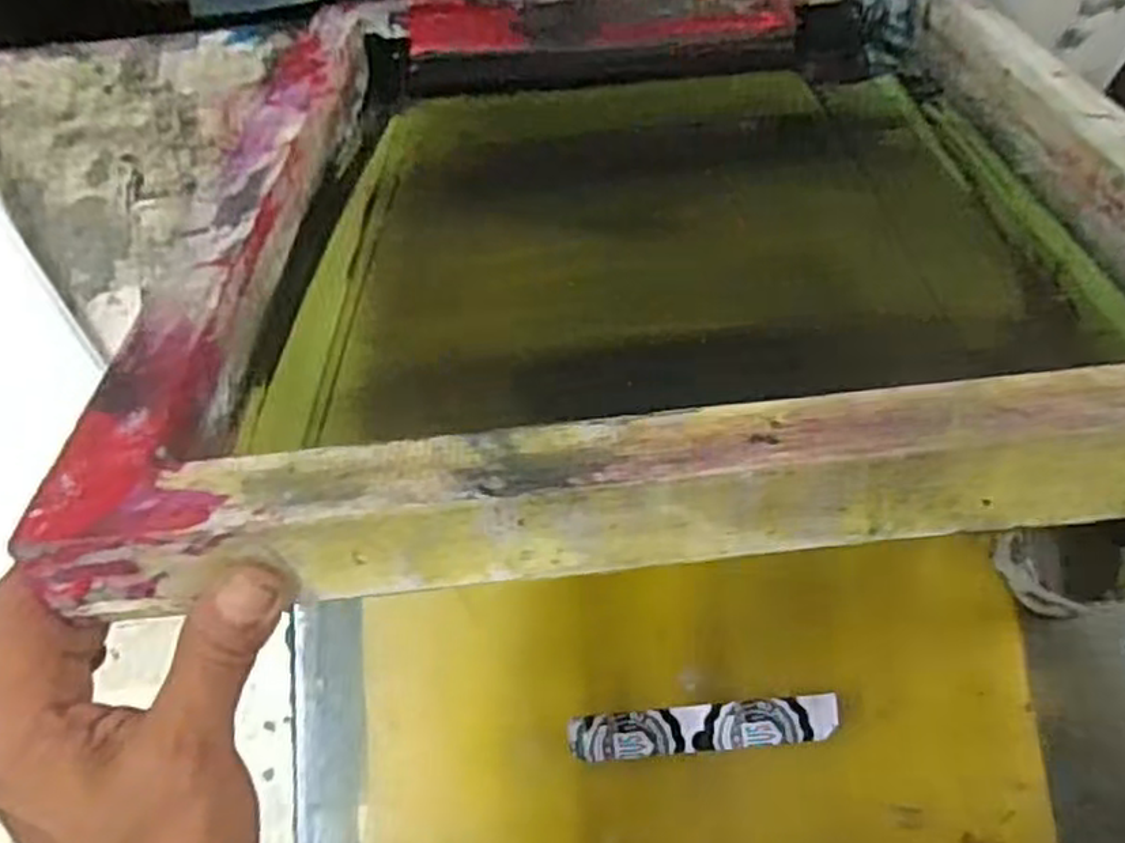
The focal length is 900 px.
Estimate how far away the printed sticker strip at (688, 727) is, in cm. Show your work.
Edge pixels: (566, 742), (840, 716)
True size ≈ 16.5 cm
Apparent size = √((840 - 566)² + (742 - 716)²) = 275 px
Depth = focal length · true size / apparent size = 900 · 16.5 / 275 = 54.0 cm
